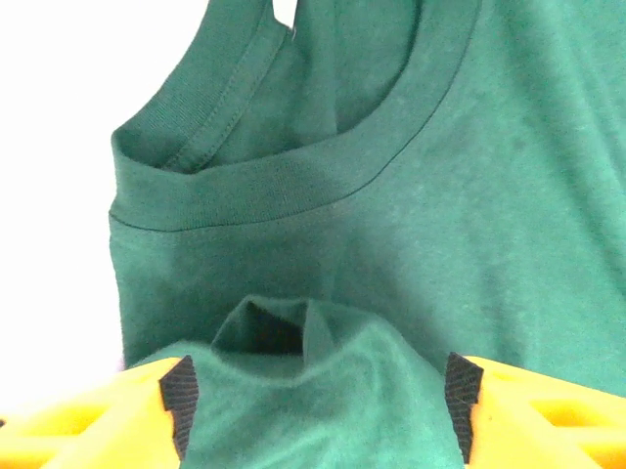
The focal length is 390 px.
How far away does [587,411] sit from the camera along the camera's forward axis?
0.067 metres

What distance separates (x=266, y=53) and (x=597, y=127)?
0.173 metres

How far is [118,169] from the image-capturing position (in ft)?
0.479

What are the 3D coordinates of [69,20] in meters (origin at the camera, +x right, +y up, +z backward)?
(-0.088, 0.078, -0.138)

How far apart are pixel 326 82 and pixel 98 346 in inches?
5.74

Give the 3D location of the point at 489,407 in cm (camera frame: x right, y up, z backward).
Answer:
(3.3, -3.3, -7.2)

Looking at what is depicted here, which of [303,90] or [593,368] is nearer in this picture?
[303,90]

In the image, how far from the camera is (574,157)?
19.7cm

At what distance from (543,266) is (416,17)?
141 mm

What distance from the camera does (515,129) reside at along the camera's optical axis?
18.6 centimetres

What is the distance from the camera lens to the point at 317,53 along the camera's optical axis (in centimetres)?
15.8

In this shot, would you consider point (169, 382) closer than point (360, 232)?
Yes

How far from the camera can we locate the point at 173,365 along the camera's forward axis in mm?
84

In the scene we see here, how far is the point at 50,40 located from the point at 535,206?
224 mm

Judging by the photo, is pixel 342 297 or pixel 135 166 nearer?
pixel 135 166

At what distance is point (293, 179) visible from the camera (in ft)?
0.542

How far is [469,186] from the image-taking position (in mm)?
185

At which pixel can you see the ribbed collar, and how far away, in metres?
[293, 180], 0.165 metres
